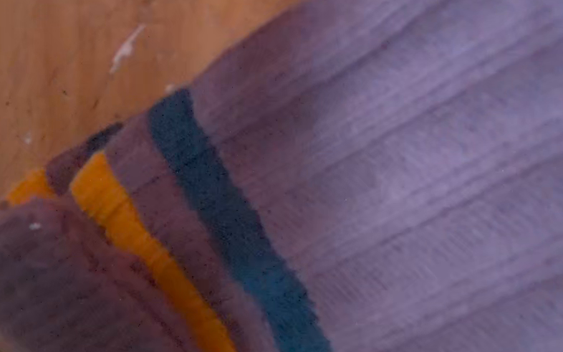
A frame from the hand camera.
Input: If you measured straight from the spot at pixel (311, 232) to the spot at pixel (390, 317) with a ruler, what would you get (centimeters)? Number only.
Output: 1.8
Input: Would you say the spot at pixel (311, 232) lies more than 5.7 cm from where the camera is? (Y/N)
Output: Y.
Input: Range to the spot at pixel (177, 26) (centimeters)? Number only.
Output: 10.1
Input: Calculate the distance from the spot at pixel (413, 273) to the spot at pixel (516, 156). Use centimeters. Number only.
Output: 2.2
Input: How far off is the spot at pixel (516, 156) from whoever took this picture (centimeters)? Number only.
Output: 8.0
Input: What's the range from the camera to the spot at pixel (133, 3) (centimeters)? Number only.
Output: 10.4
